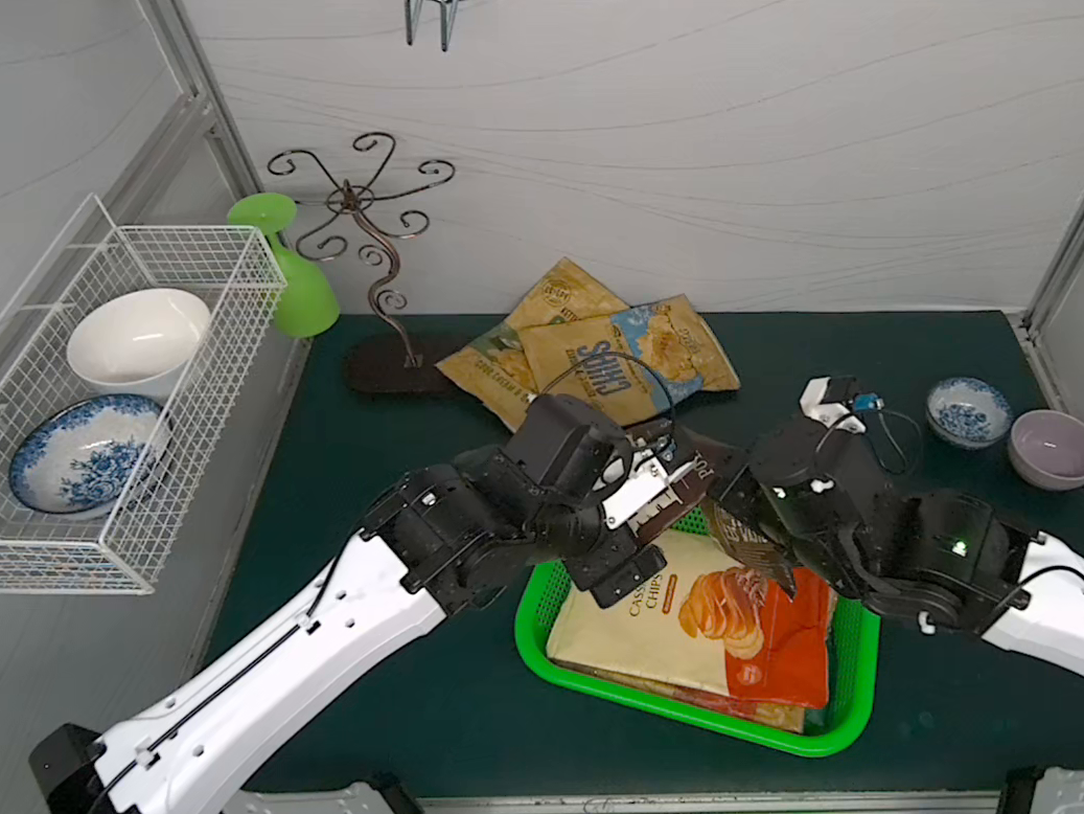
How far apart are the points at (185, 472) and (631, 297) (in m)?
0.730
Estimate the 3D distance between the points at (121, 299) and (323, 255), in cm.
19.7
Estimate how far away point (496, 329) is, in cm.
120.8
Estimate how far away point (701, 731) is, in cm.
75.3
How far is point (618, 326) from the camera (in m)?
1.209
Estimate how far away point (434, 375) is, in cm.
113.6
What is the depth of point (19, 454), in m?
0.620
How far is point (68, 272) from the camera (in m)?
0.724
